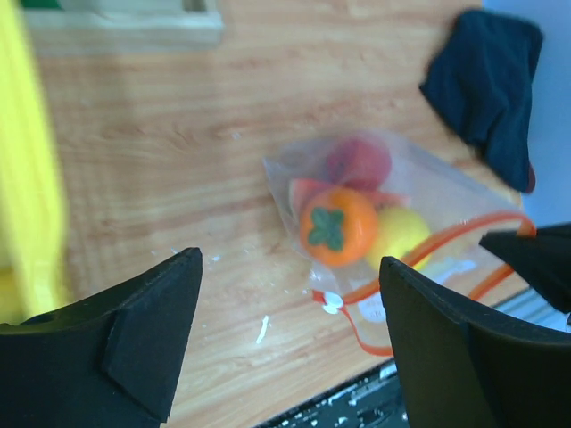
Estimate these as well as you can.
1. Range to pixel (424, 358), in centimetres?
Approximately 9.8 centimetres.
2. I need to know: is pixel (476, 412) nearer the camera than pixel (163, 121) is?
yes
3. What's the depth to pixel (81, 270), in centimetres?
It's 35.6 centimetres away.
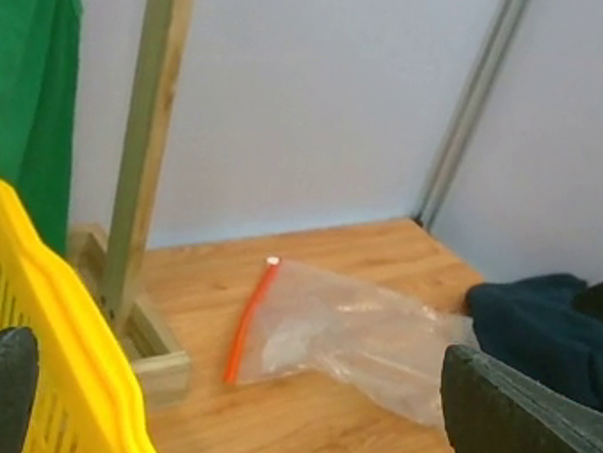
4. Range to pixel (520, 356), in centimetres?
Approximately 78.9 centimetres.
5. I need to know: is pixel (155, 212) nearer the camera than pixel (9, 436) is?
no
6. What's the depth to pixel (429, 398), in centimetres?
It's 74.2 centimetres away.
